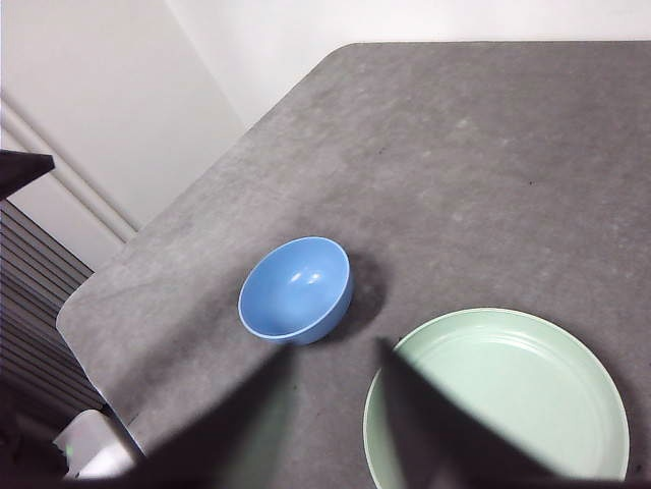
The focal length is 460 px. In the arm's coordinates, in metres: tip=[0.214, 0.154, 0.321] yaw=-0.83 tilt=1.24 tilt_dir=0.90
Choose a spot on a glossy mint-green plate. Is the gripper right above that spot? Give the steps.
Glossy mint-green plate: pixel (498, 398)
Spot straight below the gripper: below the picture
Gap right in the picture: about 0.023 m
Gap up in the picture: about 0.131 m
Picture right, in the arm's axes = (cos(yaw), sin(yaw)) = (cos(-0.83), sin(-0.83)) = (0.675, -0.738)
Picture up, in the arm's axes = (-sin(yaw), cos(yaw)) = (0.738, 0.675)
Move = gap right * picture right + gap up * picture up = 0.023 * (0.675, -0.738) + 0.131 * (0.738, 0.675) = (0.112, 0.071) m
Goal = tip + move = (0.214, 0.154) + (0.112, 0.071) = (0.326, 0.225) m
Distance to move = sqrt(0.112^2 + 0.071^2) = 0.133 m
Lined up (within 0.02 m)? 0.133 >= 0.02, so no
